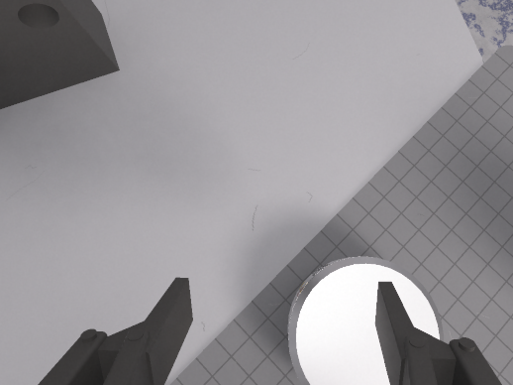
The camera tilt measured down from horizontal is 78 degrees.
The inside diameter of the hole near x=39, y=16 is 1.9 centimeters.
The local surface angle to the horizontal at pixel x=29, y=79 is 90 degrees.
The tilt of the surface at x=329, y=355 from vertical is 90 degrees.
